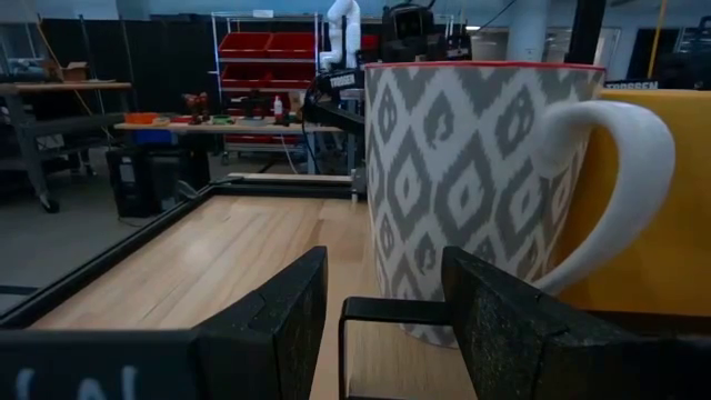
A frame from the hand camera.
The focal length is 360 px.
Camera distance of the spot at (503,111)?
I'd say 12.5 cm.
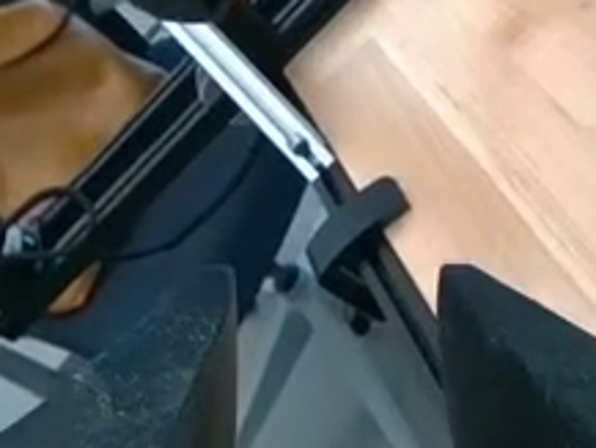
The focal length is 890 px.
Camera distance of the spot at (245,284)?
I'd say 105.0 cm.
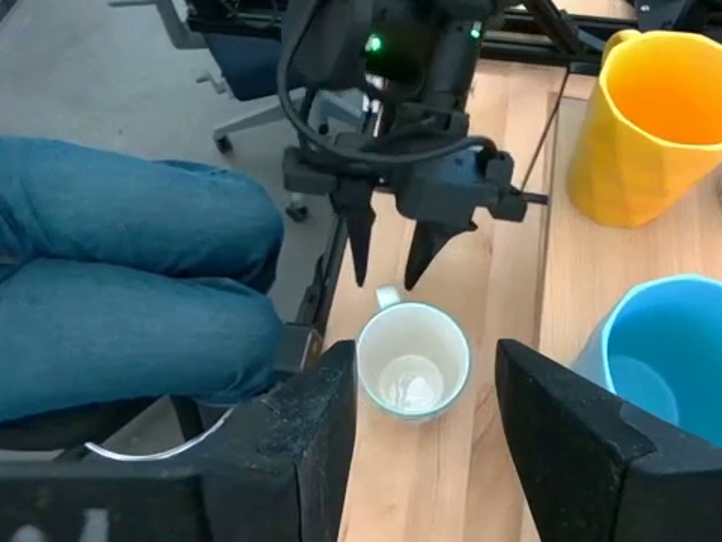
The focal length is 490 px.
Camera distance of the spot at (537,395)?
I'd say 8.2 cm.
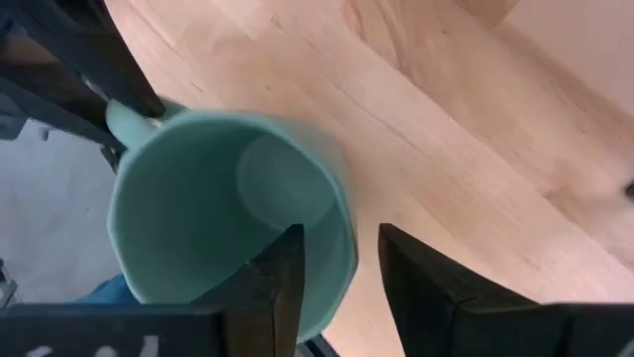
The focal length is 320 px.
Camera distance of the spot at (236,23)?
I'd say 22.0 cm.
